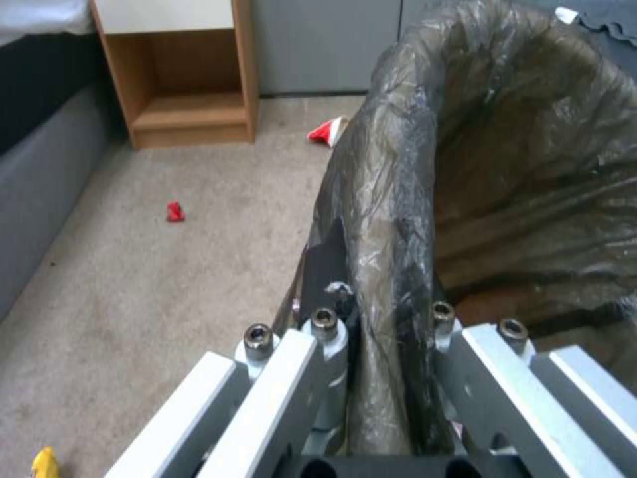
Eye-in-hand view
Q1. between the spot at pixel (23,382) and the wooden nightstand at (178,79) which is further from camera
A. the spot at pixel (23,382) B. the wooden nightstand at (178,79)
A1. B

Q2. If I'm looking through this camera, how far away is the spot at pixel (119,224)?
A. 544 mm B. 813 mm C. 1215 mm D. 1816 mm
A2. B

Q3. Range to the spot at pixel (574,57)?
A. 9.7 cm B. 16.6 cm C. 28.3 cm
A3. B

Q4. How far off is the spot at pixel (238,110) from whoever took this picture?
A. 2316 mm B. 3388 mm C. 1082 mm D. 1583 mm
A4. C

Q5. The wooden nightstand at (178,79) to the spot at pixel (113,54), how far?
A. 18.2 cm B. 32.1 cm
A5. B

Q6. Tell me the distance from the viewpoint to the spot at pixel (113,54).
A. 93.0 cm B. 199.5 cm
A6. A

